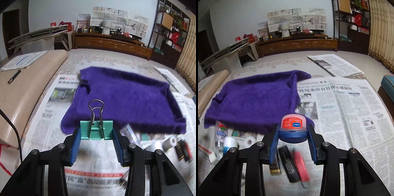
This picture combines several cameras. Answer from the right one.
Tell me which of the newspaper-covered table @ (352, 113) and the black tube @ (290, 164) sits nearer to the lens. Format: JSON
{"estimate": "black tube"}
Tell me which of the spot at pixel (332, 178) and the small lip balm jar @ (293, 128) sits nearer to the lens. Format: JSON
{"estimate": "spot at pixel (332, 178)"}
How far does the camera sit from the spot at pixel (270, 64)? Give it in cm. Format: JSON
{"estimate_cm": 49.2}
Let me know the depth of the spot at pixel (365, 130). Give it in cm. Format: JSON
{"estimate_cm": 17.3}
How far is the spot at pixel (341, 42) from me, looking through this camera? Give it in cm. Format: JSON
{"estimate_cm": 172.5}
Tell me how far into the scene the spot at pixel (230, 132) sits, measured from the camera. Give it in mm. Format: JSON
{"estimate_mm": 204}
